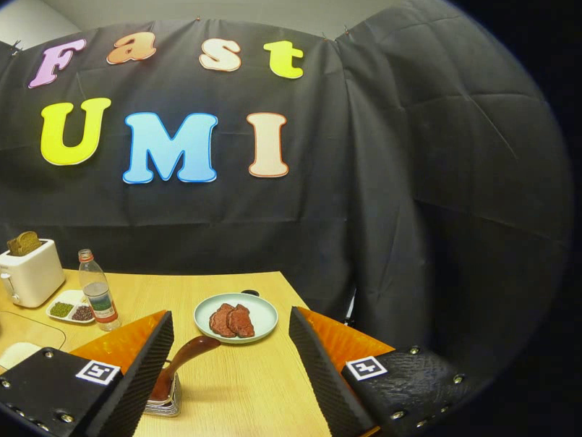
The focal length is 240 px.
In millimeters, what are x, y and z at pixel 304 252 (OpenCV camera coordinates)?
(54, 148, 907)

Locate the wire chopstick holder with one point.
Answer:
(165, 403)

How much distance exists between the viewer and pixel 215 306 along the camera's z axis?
20.32 inches

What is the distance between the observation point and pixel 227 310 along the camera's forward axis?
1.628ft

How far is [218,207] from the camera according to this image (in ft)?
2.54

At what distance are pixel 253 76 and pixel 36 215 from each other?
1103mm

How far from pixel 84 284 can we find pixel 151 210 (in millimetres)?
446

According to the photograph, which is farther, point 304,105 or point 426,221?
point 304,105

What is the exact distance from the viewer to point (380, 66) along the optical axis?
71.3 cm

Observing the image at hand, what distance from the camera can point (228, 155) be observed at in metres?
0.76

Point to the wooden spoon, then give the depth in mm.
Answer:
(200, 346), 207 mm

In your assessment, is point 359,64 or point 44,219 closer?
point 44,219

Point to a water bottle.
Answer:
[97,299]

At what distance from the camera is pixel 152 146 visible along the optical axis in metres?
0.66

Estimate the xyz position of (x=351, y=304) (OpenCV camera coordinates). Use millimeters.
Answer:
(283, 412, 924)

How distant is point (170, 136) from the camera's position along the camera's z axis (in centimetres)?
68.1

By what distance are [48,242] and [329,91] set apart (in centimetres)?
121.1

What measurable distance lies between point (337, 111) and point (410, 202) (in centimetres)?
49.8

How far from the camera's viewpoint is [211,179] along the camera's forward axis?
0.75 metres
